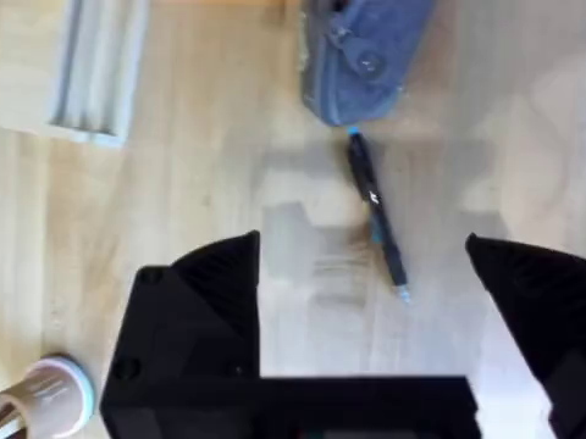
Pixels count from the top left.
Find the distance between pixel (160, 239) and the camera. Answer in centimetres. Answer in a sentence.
The estimated depth of pixel (160, 239) from the camera is 41.2 centimetres.

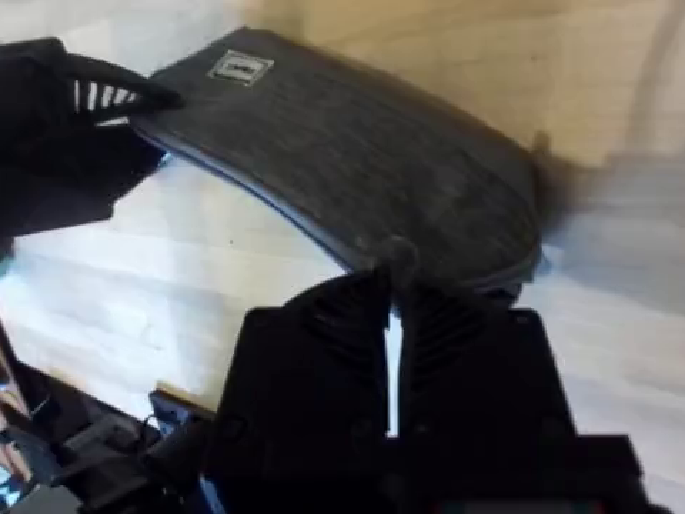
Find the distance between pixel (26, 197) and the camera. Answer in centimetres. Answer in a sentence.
The estimated depth of pixel (26, 197) from the camera is 27.2 centimetres.

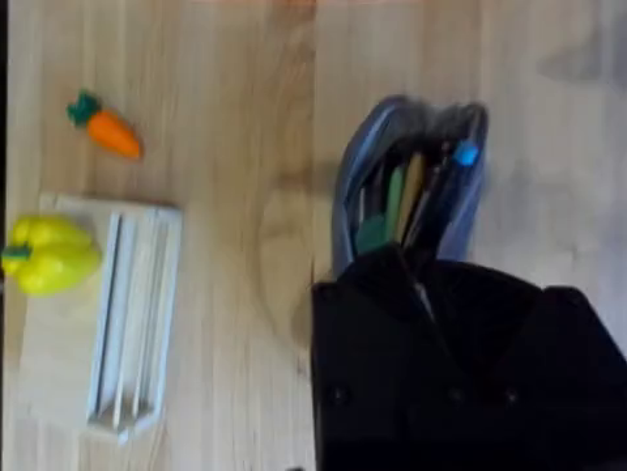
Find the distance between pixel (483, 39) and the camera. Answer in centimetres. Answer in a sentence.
The estimated depth of pixel (483, 39) from the camera is 39.7 centimetres.

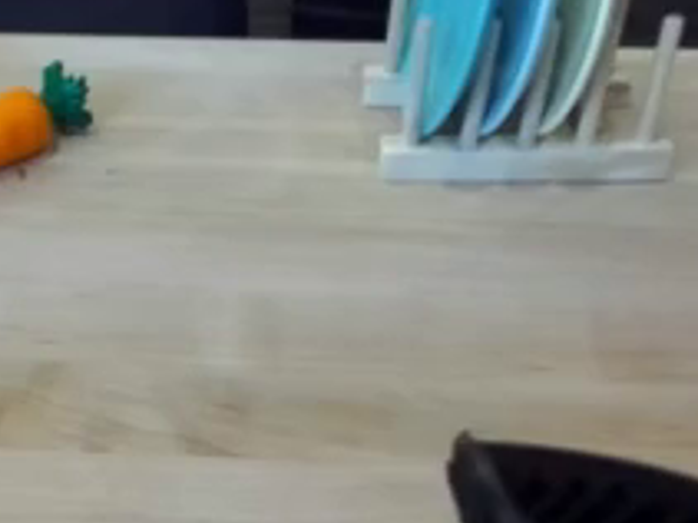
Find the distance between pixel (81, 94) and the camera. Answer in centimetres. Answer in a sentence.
The estimated depth of pixel (81, 94) from the camera is 55.5 centimetres.

